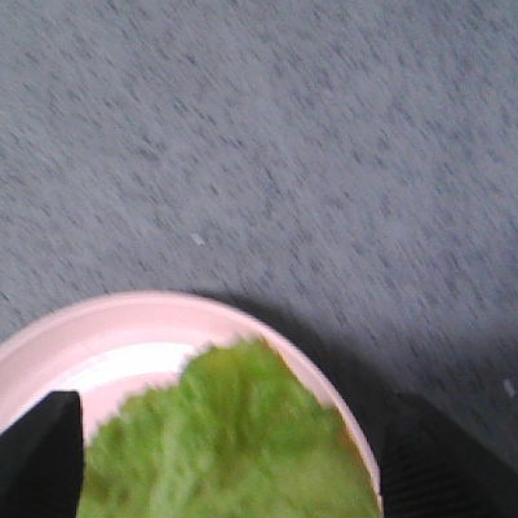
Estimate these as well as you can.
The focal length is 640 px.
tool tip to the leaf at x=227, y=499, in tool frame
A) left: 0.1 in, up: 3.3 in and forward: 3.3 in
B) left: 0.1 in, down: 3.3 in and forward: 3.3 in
B
